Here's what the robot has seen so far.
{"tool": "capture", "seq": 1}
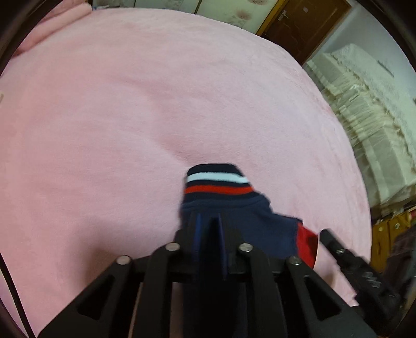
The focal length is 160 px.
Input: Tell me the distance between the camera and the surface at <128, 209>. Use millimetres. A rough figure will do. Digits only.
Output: 146
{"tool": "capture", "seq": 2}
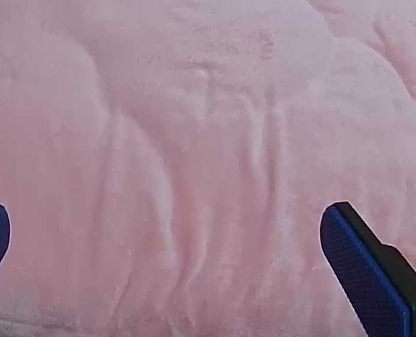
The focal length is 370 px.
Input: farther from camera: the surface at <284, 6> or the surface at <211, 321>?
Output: surface at <284, 6>
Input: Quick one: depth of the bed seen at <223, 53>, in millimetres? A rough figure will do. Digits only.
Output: 504
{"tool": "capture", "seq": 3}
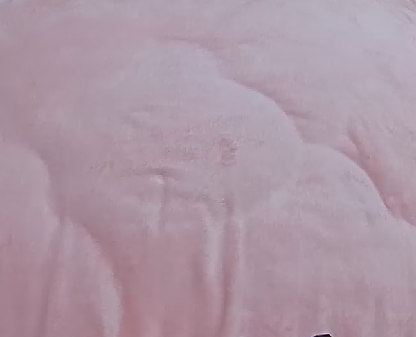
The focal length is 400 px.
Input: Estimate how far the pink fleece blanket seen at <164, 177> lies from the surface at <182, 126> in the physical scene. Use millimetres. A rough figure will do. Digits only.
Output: 95
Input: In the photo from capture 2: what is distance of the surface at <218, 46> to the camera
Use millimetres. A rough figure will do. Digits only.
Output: 509
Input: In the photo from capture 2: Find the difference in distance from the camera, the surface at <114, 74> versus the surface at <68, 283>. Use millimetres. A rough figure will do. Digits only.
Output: 101
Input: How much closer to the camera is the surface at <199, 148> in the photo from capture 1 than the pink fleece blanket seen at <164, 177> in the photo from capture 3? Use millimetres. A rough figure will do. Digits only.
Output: 302
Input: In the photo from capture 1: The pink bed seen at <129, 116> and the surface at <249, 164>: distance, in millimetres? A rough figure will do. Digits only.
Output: 182
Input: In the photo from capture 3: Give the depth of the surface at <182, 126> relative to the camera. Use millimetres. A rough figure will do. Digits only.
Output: 568
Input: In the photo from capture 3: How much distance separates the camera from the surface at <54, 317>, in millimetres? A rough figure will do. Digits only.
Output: 387
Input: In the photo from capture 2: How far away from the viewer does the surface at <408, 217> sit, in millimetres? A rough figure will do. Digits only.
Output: 415
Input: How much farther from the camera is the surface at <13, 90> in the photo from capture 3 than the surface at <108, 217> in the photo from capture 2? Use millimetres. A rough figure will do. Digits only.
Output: 196
